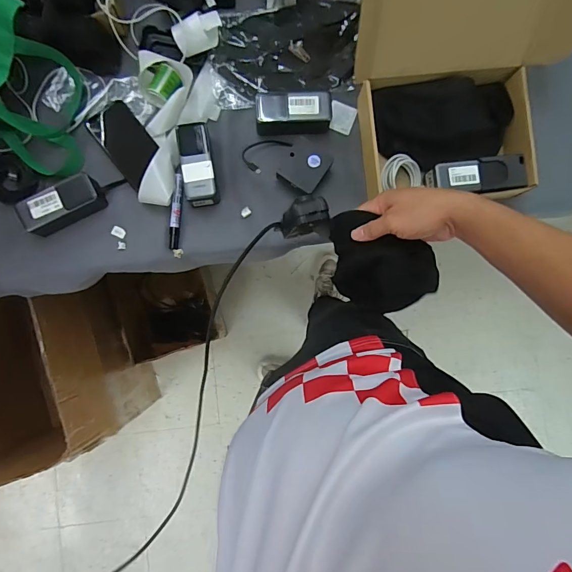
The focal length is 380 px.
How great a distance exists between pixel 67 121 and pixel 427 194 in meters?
0.630

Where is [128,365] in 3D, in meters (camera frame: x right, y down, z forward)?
(-0.476, 0.241, 1.139)

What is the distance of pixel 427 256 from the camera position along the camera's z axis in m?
0.511

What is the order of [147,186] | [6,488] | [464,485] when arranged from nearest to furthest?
[464,485], [147,186], [6,488]

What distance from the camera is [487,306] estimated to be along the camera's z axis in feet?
4.466

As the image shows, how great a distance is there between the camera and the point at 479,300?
1.368 m

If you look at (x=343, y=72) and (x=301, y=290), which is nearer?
(x=343, y=72)

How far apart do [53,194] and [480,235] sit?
625 millimetres

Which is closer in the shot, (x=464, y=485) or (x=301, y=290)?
(x=464, y=485)

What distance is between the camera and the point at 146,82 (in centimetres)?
67.5

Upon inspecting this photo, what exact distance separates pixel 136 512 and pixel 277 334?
2.786 ft

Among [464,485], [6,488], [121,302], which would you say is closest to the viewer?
[464,485]

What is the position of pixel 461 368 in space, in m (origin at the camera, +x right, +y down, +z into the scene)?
(0.606, 0.290, 1.333)

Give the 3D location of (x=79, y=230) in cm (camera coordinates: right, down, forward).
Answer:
(-37.3, -9.9, 68.8)

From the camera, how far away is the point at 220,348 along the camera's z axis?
1329mm

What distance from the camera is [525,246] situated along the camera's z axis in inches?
14.79

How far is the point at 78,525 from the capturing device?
130.6 centimetres

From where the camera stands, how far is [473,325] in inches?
53.44

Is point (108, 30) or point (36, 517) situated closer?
point (108, 30)

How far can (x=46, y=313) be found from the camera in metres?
0.799

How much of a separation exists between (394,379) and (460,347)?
3.612 ft

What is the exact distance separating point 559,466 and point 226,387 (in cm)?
124.1

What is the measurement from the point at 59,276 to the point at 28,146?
23.4 centimetres
